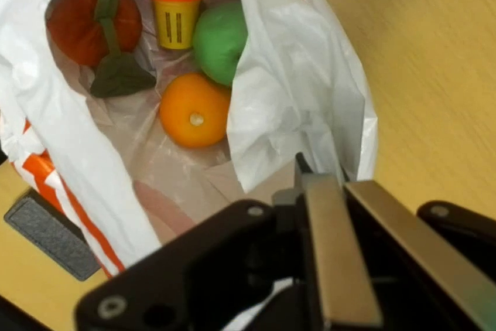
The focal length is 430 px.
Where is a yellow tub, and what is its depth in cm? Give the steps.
Location: (176, 23)
Endpoints: (154, 13), (198, 16)
Size in pixels = √((198 − 154)² + (16 − 13)²) = 44 px
Real size ≈ 3.8 cm
Depth = focal length × real size ÷ size in pixels = 430 × 3.8 ÷ 44 = 37.1 cm
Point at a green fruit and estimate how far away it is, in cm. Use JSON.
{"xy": [218, 42], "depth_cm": 36.6}
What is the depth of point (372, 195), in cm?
13.0
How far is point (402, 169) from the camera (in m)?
0.488
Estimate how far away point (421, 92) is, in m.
0.454
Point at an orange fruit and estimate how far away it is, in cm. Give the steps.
Location: (195, 111)
Endpoints: (189, 148), (198, 73)
Size in pixels = √((198 − 189)² + (148 − 73)²) = 76 px
Real size ≈ 7.3 cm
Depth = focal length × real size ÷ size in pixels = 430 × 7.3 ÷ 76 = 41.3 cm
